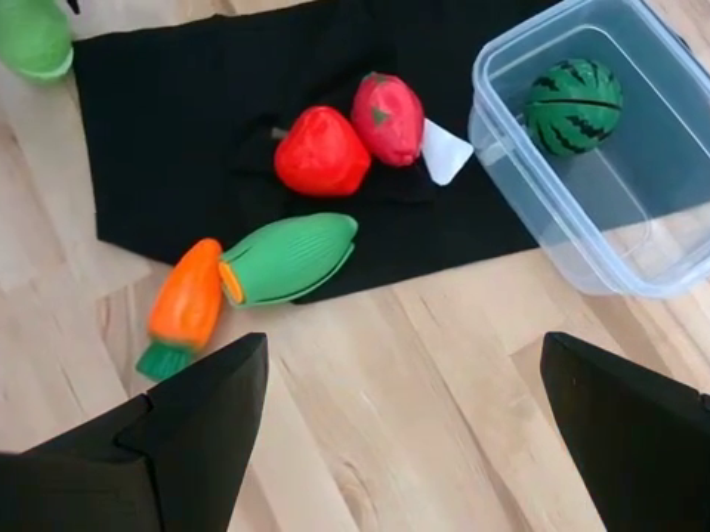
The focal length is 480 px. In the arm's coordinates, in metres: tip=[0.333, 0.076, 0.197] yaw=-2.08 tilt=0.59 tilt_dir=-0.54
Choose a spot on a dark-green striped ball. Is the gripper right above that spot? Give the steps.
Dark-green striped ball: pixel (571, 102)
Going straight down, the gripper lands at: (377, 371)
Gap right in the image ≈ 0.119 m
Gap up in the image ≈ 0.162 m
Image right, in the arm's axes = (cos(yaw), sin(yaw)) = (cos(-2.08), sin(-2.08)) = (-0.487, -0.873)
Image up, in the arm's axes = (-sin(yaw), cos(yaw)) = (0.873, -0.487)
Move = gap right × image right + gap up × image up = 0.119 × (-0.487, -0.873) + 0.162 × (0.873, -0.487) = (0.083, -0.183) m
New position = tip + move = (0.333, 0.076) + (0.083, -0.183) = (0.416, -0.107) m
Distance to move = √(0.083² + (-0.183)²) = 0.201 m
Lined up (within 0.02 m)? 0.201 ≥ 0.02, so no
